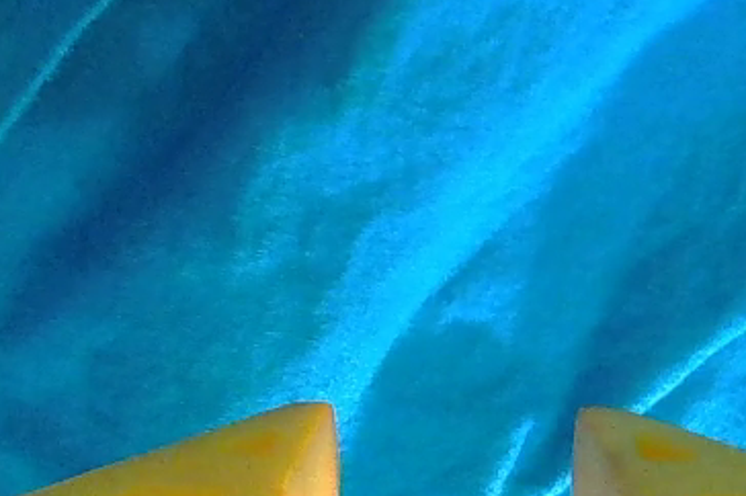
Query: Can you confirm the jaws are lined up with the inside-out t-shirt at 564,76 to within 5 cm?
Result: Yep.
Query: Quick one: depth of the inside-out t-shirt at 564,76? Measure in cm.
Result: 14.5
